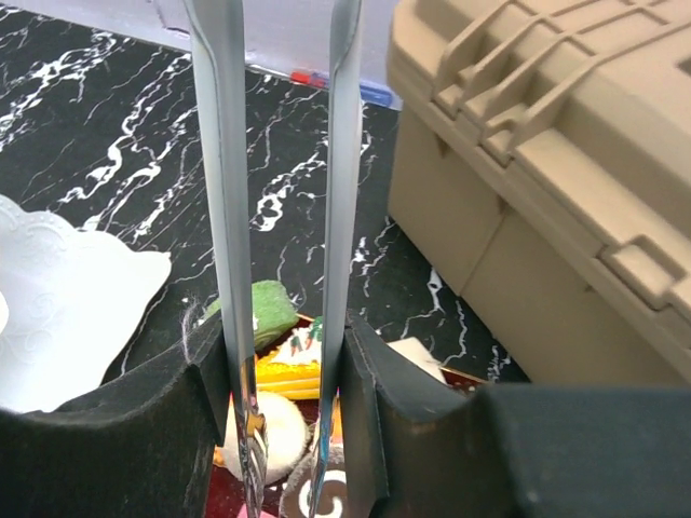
Between point (489,192) and point (194,113), the one lying at greater depth is point (194,113).
Between point (640,38) and point (370,45), the one lying at greater depth is point (370,45).
Between point (485,376) and point (502,128), the one lying at greater depth is point (485,376).
